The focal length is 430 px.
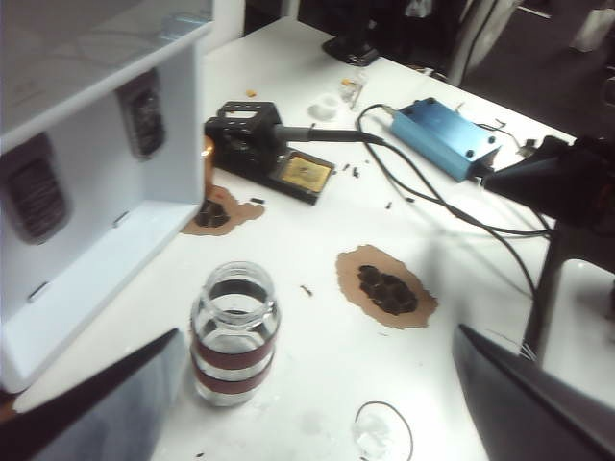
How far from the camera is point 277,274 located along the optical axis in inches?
18.02

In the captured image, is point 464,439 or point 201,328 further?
point 464,439

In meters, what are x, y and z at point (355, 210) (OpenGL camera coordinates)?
(0.049, 0.026, -0.538)

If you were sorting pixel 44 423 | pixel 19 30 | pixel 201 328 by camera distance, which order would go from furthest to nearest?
pixel 201 328, pixel 19 30, pixel 44 423

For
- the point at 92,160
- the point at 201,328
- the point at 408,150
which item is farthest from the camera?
the point at 408,150

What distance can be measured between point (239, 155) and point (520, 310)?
1.195 ft

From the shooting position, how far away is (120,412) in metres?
0.07

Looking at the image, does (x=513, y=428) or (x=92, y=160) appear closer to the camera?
(x=513, y=428)

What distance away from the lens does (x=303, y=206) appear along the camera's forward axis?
20.79 inches

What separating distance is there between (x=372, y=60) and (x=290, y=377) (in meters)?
0.60

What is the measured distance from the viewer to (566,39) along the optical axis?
2.95 m

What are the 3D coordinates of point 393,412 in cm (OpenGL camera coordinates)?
(6.8, -15.9, -38.5)

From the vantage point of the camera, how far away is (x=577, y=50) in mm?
2875

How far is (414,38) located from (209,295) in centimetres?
149.9

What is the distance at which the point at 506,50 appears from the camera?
2.67m

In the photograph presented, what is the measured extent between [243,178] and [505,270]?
33.5cm

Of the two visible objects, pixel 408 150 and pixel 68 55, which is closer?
pixel 68 55

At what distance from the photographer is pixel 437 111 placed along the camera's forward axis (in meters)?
0.63

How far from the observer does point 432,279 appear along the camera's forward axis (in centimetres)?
48.8

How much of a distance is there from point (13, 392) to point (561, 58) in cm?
322.8

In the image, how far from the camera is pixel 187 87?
1.229 feet

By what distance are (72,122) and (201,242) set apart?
0.19m

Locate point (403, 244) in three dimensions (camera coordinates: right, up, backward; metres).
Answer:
(0.104, -0.015, -0.515)
